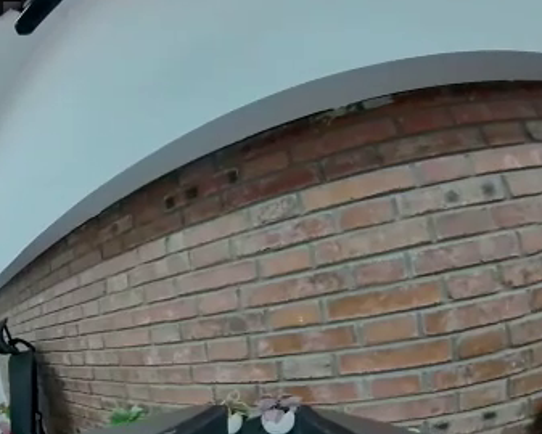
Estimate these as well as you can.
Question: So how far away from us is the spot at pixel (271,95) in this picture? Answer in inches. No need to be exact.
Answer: Approximately 18 inches

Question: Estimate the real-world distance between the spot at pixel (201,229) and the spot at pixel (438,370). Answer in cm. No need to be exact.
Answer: Approximately 62 centimetres

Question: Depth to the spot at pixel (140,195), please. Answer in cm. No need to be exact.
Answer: Approximately 71 centimetres

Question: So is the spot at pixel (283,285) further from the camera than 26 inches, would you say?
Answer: No

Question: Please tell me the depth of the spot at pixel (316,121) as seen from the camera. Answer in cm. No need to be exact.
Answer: Approximately 57 centimetres

